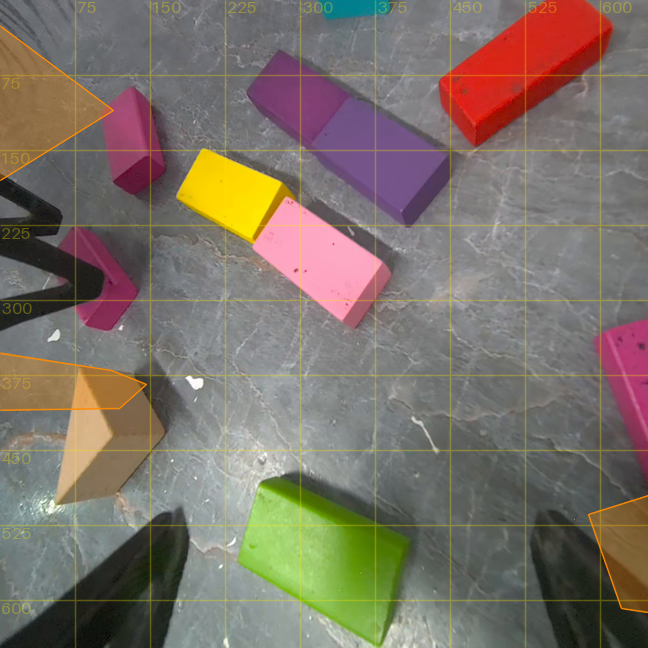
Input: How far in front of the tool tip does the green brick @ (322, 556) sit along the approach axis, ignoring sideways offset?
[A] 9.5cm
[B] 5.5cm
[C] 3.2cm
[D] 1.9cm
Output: D
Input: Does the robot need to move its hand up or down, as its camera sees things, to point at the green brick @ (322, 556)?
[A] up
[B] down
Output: B
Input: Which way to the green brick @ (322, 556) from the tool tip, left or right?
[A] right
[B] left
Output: B
